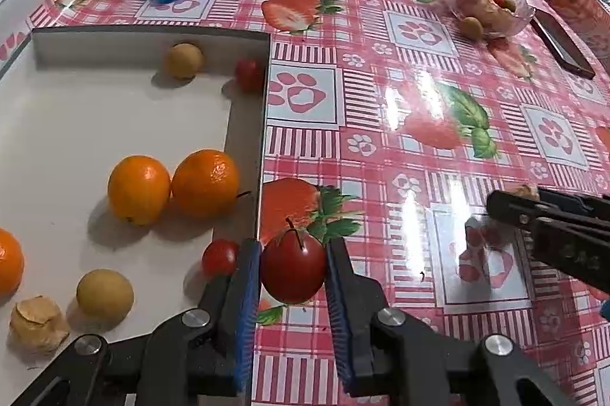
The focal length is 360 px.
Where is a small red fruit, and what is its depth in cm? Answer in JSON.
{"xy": [291, 257], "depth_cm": 10.8}
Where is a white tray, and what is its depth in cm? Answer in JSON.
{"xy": [81, 100], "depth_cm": 23.3}
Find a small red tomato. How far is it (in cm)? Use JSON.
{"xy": [220, 257], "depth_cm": 16.0}
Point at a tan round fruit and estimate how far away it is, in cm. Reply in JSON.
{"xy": [103, 292], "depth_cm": 13.6}
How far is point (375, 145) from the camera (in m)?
0.238
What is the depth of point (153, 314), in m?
0.154
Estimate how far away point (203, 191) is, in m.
0.171
